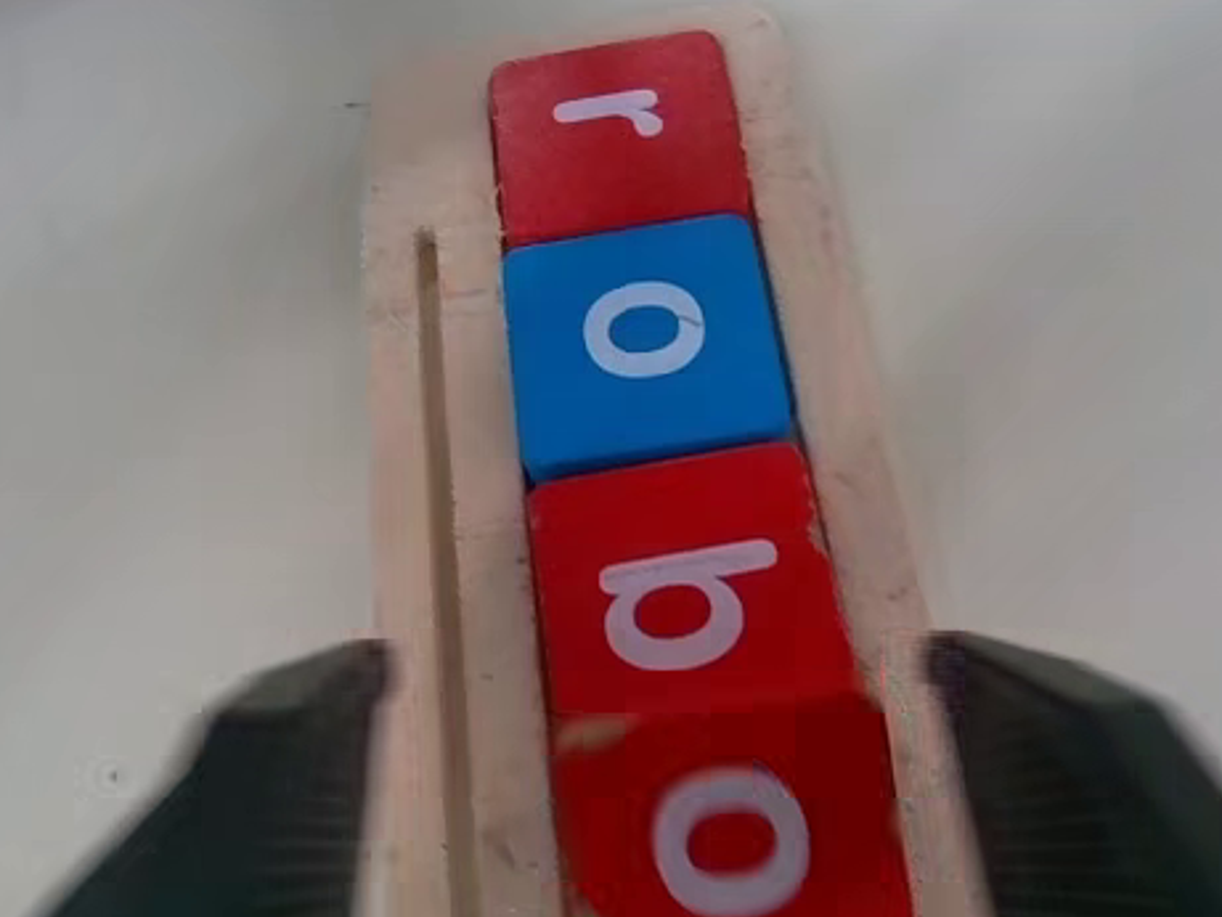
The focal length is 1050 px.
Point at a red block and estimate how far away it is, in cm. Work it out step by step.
Position in the image: (717, 730)
Opposite edges: (556, 772), (880, 722)
Span in the image = √((880 − 556)² + (772 − 722)²) = 328 px
Real span ≈ 3.0 cm
Depth = focal length × real span / span in the image = 1050 × 3.0 / 328 = 9.6 cm
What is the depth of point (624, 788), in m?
0.097
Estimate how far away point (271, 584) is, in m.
0.131
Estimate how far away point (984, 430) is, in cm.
12.6
